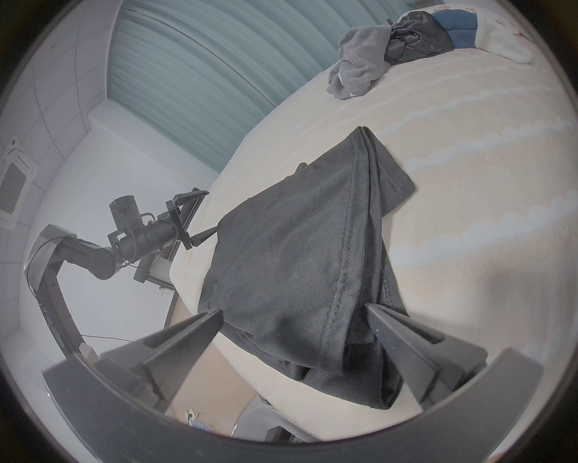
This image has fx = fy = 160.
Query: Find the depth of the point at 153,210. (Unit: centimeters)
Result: 190.5 centimeters
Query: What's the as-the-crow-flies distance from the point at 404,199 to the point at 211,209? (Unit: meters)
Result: 0.687 meters
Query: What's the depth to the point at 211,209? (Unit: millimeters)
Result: 635 millimeters
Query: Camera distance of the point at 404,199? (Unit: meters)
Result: 0.101 meters
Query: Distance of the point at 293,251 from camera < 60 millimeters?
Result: no
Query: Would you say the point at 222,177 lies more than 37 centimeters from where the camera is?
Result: yes
